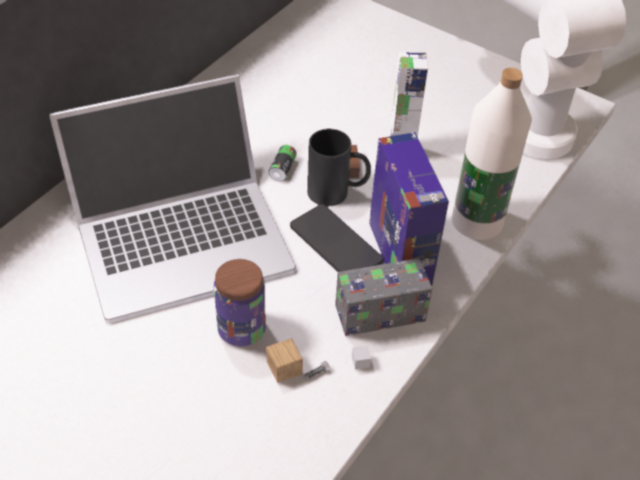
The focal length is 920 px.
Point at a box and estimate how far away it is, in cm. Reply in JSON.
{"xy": [382, 296], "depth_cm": 133.3}
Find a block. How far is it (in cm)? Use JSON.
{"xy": [361, 357], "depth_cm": 133.1}
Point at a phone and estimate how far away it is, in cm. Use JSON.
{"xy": [334, 240], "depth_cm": 150.0}
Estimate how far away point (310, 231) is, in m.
1.511
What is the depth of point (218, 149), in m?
1.533
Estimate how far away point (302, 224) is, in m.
1.521
